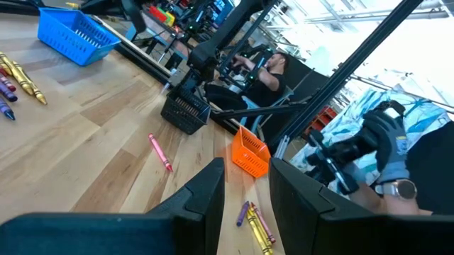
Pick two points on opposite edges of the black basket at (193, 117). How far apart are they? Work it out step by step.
Real size: about 10.4 cm
Edge pixels: (166, 99), (205, 123)
Size in pixels = sqrt((205 - 166)^2 + (123 - 99)^2) = 46 px
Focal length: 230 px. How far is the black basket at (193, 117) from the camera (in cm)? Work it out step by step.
Depth = focal length * real size / size in pixels = 230 * 10.4 / 46 = 52.0 cm
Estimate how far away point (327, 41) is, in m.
3.932
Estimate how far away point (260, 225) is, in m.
0.446
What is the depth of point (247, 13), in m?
0.661
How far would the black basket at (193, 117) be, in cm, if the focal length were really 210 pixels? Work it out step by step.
Depth = focal length * real size / size in pixels = 210 * 10.4 / 46 = 47.5 cm
